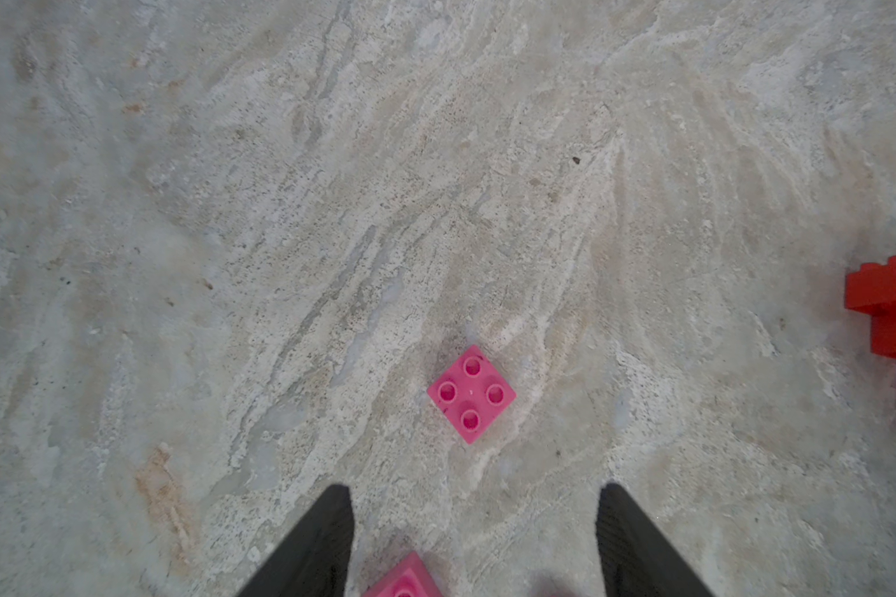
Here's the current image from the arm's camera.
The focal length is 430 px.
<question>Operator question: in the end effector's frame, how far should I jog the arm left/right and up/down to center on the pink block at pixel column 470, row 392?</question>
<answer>The gripper should go 3 mm to the left and 58 mm down.</answer>
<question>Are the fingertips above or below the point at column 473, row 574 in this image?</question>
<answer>In the image, the fingertips are above the point at column 473, row 574.</answer>
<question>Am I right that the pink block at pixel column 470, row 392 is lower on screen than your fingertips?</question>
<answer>No.</answer>
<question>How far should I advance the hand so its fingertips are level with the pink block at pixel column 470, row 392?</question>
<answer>Close to 93 mm.</answer>
